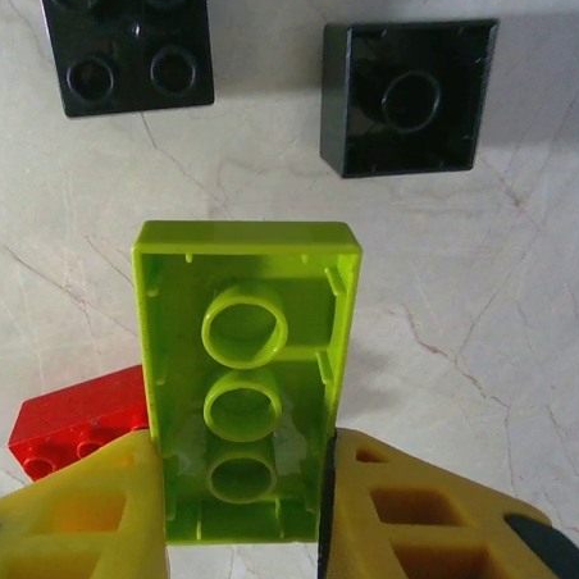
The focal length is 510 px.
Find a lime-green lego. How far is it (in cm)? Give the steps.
Pixel: (246, 304)
Endpoints: (145, 382), (341, 382)
Apparent span = 341 - 145 = 196 px
True span ≈ 3.1 cm
Depth = focal length · true span / apparent span = 510 · 3.1 / 196 = 8.1 cm
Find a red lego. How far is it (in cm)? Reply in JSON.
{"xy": [60, 425], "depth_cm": 14.2}
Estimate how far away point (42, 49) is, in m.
0.11
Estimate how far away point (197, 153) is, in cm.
12.9
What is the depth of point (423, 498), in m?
0.07
